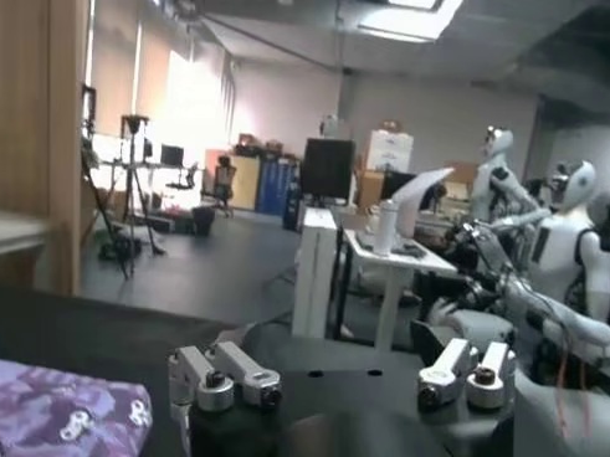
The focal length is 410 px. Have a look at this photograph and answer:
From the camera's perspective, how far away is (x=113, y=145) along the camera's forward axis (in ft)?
15.69

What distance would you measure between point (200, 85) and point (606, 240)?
5.52 m

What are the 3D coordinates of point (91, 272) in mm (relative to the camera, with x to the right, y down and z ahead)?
(-1678, 347, 3241)

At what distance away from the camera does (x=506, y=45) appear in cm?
487.7

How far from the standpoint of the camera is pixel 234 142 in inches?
240.84

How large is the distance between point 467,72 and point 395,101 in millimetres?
1038

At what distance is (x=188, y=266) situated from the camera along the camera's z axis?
376.3 cm

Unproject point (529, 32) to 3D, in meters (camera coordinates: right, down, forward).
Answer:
(2.501, -2.175, 4.486)

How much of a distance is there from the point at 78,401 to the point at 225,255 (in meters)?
4.05

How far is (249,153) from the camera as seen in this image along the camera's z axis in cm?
615.3

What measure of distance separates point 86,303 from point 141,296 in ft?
7.75

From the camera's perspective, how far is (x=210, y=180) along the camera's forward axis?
6.03m

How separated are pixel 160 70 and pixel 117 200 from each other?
81.23 inches

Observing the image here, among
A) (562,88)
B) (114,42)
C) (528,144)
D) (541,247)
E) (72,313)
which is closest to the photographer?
(72,313)

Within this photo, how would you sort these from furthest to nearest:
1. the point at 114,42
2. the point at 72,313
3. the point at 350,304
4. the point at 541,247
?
1. the point at 114,42
2. the point at 350,304
3. the point at 541,247
4. the point at 72,313

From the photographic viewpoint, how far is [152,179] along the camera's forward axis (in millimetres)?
5181

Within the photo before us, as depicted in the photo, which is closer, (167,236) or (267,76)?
(167,236)

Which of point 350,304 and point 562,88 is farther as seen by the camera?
point 562,88

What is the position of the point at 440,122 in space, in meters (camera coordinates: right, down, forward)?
(1.967, -1.541, 5.913)

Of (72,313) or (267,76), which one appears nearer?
(72,313)

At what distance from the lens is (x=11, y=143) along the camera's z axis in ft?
4.94

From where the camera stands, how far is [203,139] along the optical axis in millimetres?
6049

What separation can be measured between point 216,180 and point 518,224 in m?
4.53
